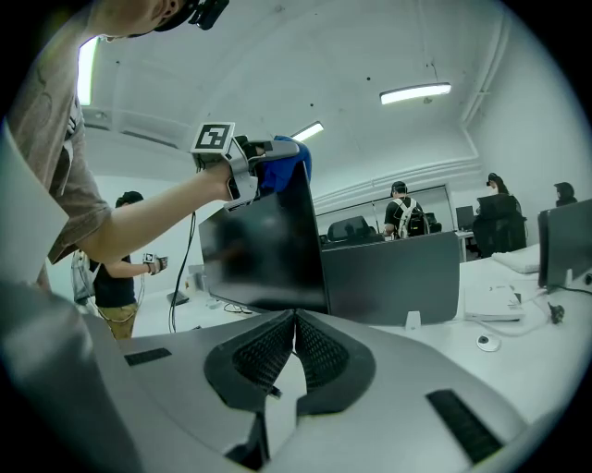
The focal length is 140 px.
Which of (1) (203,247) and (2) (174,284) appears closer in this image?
(1) (203,247)

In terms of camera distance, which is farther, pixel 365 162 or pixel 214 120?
pixel 365 162

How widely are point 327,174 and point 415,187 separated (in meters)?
2.080

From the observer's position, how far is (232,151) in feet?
0.626

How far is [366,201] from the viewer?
312.9cm

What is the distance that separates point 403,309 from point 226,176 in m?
0.529

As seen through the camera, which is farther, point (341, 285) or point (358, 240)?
point (358, 240)

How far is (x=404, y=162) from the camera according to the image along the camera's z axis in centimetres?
231.0

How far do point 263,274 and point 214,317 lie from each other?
0.517 meters

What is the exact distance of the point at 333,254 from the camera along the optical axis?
0.419 m

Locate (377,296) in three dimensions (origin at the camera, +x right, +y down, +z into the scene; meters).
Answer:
(0.234, 0.164, 0.351)

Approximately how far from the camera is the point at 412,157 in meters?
2.203

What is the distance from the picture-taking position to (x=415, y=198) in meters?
2.555

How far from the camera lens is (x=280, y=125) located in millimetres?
2314

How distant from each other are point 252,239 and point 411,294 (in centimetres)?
45.3

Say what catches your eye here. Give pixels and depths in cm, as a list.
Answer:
- monitor (264, 244): 34.1 cm

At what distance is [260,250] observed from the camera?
1.151 feet

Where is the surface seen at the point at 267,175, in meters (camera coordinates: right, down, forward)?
(-0.056, -0.125, 0.256)
